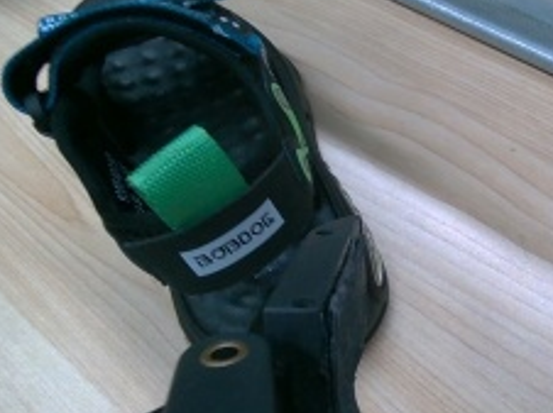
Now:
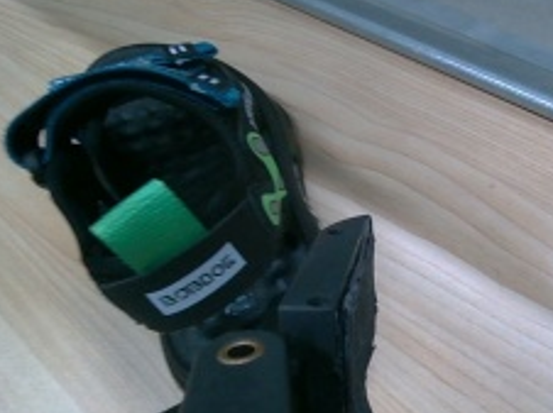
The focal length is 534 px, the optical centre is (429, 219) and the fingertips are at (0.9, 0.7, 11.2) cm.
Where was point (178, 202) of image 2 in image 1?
[220, 152]
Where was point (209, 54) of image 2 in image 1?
out of view
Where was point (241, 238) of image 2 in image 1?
[279, 194]
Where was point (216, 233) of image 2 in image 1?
[257, 188]
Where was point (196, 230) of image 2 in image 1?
[238, 185]
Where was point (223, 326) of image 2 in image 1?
[251, 289]
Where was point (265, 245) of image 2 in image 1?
[303, 203]
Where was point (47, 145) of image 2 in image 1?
[50, 88]
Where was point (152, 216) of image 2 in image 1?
[194, 166]
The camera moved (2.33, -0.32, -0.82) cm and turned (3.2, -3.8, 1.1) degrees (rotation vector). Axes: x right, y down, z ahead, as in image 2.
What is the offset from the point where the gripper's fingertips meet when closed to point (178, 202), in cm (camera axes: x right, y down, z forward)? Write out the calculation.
Match in image 1: (220, 152)
Lens distortion: small
With the camera's turn undone = (220, 152) rotated by (-3.2, 3.8, -1.1) degrees = (260, 187)
Parallax in x = 260 - 178 = 82 px
Pixels from centre = 260 - 429 = -169 px
Depth = (focal length · move right - pixels from centre · move ahead) / parallax = (534 · 2.33 - (-169) · (-0.82)) / 82 = (1244.22 - 138.58) / 82 = 1105.64 / 82 = 13.5 cm
Right of the camera = (x - centre x) · depth / focal length = (178 - 429) · 13.5 / 534 = -6.3 cm
Down from the camera = (y - centre y) · depth / focal length = (202 - 219) · 13.5 / 534 = -0.4 cm
Offset = (right, down, depth) - fingertips = (-6.3, -0.4, 13.5) - (0.9, 0.7, 11.2) = (-7.2, -1.1, 2.3) cm
If I closed now, would that point be between the fingertips? no
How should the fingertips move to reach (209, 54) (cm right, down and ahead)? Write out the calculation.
Match in image 1: out of view, so can't triangulate
Estimated depth ≈ 21.9 cm
Right of the camera = (x - centre x) · depth / focal length = (209 - 429) · 21.9 / 534 = -9.0 cm
Down from the camera = (y - centre y) · depth / focal length = (54 - 219) · 21.9 / 534 = -6.8 cm
Offset = (right, down, depth) - fingertips = (-9.0, -6.8, 21.9) - (0.9, 0.7, 11.2) = (-9.9, -7.5, 10.7) cm
If I closed now, would that point be between the fingertips? no
